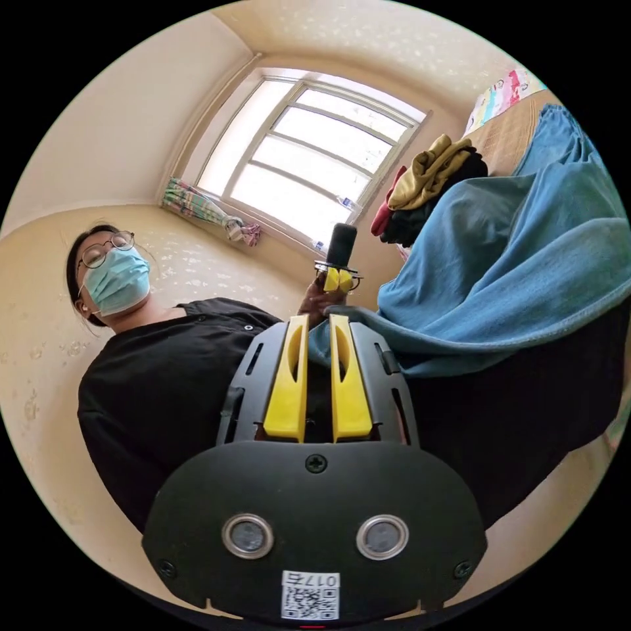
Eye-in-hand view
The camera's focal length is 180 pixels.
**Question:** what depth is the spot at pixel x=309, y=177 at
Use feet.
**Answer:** 5.0

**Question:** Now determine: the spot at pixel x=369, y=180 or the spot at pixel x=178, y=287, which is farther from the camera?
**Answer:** spot at pixel x=369, y=180

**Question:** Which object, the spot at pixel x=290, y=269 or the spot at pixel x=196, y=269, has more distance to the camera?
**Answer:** spot at pixel x=290, y=269

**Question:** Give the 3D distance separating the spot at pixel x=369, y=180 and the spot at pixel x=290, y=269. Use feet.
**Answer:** 3.9

